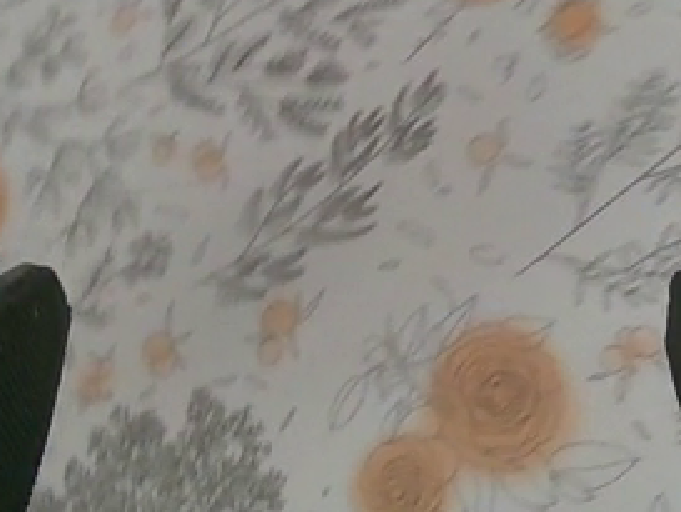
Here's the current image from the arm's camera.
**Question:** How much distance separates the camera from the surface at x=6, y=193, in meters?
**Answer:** 0.381 m

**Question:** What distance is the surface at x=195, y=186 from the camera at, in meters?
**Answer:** 0.351 m

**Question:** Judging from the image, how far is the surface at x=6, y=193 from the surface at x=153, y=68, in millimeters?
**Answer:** 78 mm

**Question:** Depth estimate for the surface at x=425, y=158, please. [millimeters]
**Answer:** 321 mm

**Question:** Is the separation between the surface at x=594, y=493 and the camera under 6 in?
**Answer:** No

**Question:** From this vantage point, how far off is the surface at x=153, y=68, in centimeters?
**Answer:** 36.1 cm

